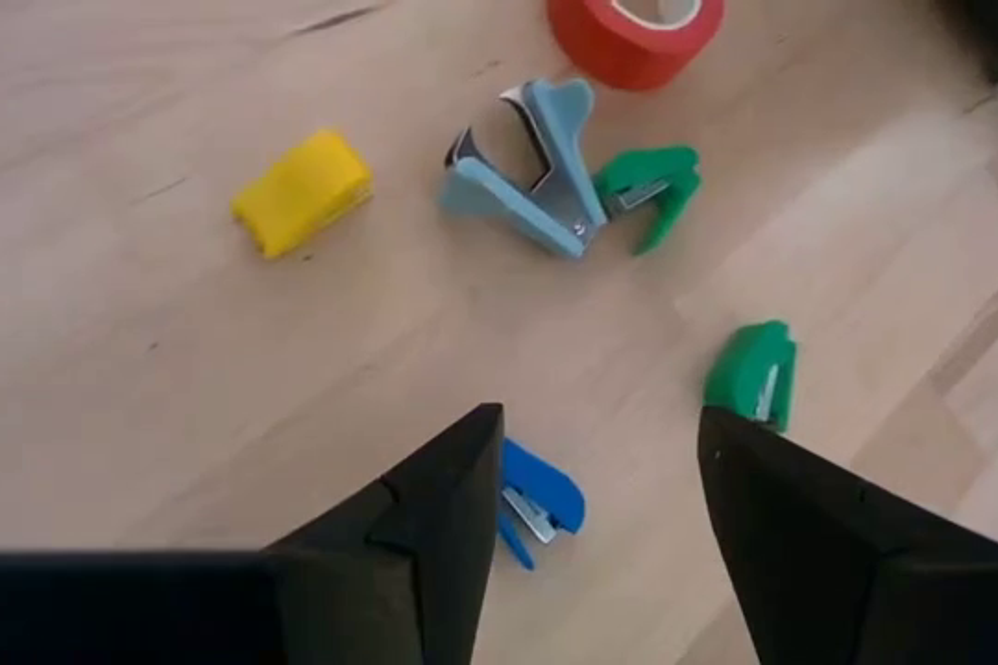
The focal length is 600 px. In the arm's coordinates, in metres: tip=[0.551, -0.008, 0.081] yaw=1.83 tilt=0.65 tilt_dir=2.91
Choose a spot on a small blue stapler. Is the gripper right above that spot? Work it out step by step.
Small blue stapler: at (540, 492)
Where the gripper would land: (493, 444)
Error right in the picture ≈ 0.011 m
Error up in the picture ≈ -0.014 m
Picture right, in the arm's axes = (cos(yaw), sin(yaw)) = (cos(1.83), sin(1.83)) = (-0.256, 0.967)
Picture up, in the arm's axes = (-sin(yaw), cos(yaw)) = (-0.967, -0.256)
Move = error right · picture right + error up · picture up = 0.011 · (-0.256, 0.967) + (-0.014) · (-0.967, -0.256) = (0.011, 0.014) m
Goal = tip + move = (0.551, -0.008) + (0.011, 0.014) = (0.562, 0.006) m
Distance to move = √(0.011² + 0.014²) = 0.018 m
Lined up (within 0.02 m)? 0.018 < 0.02, so yes
